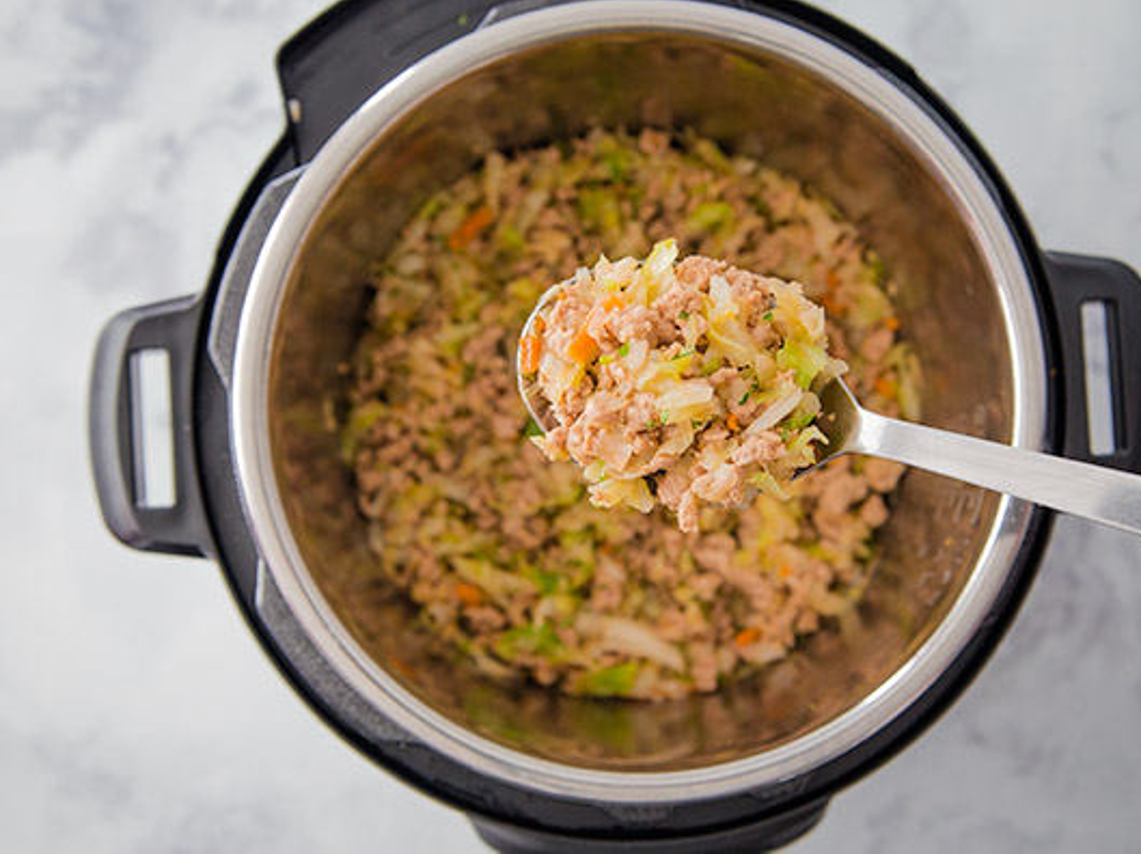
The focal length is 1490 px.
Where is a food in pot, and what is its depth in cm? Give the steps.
Location: (531, 507)
Endpoints: (570, 145), (635, 697)
Span in pixels = √((635 − 570)² + (697 − 145)²) = 556 px
Actual span ≈ 19.8 cm
Depth = focal length × actual span / span in pixels = 1490 × 19.8 / 556 = 53.1 cm
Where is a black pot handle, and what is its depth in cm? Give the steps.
Location: (126, 441)
Endpoints: (143, 307), (154, 551)
Span in pixels = √((154 − 143)² + (551 − 307)²) = 244 px
Actual span ≈ 8.1 cm
Depth = focal length × actual span / span in pixels = 1490 × 8.1 / 244 = 49.5 cm
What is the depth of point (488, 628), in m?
0.531
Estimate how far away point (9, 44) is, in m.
0.594
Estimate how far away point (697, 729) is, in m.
0.514
